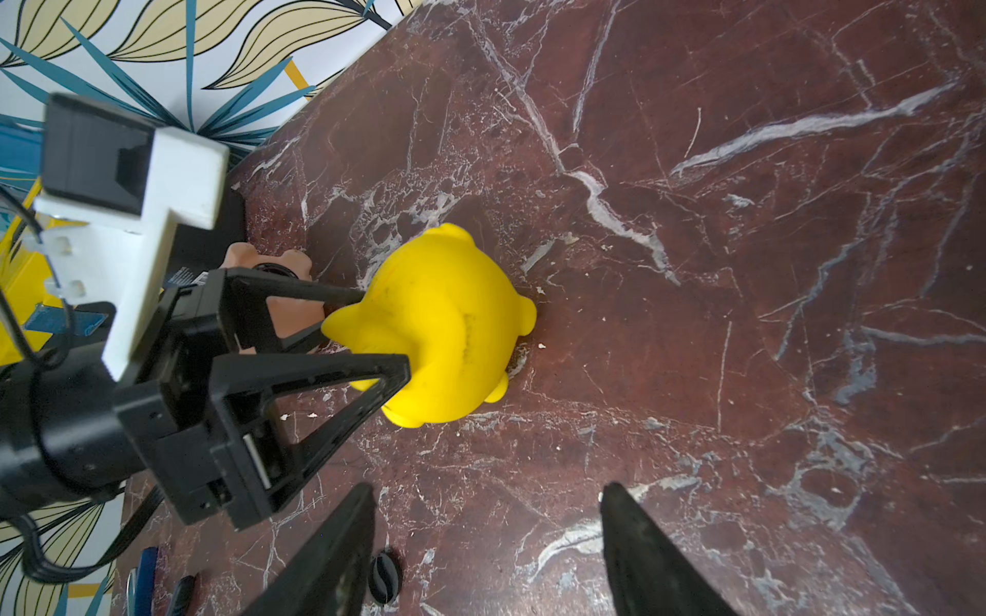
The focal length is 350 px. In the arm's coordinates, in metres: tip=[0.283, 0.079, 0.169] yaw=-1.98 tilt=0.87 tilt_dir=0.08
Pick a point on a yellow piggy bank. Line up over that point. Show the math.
Yellow piggy bank: at (443, 311)
Going straight down, the gripper lands at: (602, 448)
Offset right in the picture ≈ -0.061 m
Offset up in the picture ≈ 0.071 m
Picture right, in the arm's axes = (cos(yaw), sin(yaw)) = (cos(-1.98), sin(-1.98)) = (-0.398, -0.917)
Picture up, in the arm's axes = (-sin(yaw), cos(yaw)) = (0.917, -0.398)
Move = offset right * picture right + offset up * picture up = -0.061 * (-0.398, -0.917) + 0.071 * (0.917, -0.398) = (0.089, 0.028) m
New position = tip + move = (0.283, 0.079) + (0.089, 0.028) = (0.372, 0.107) m
Distance to move = sqrt(0.089^2 + 0.028^2) = 0.093 m
Lined up before moving (within 0.02 m)? 0.093 >= 0.02, so no
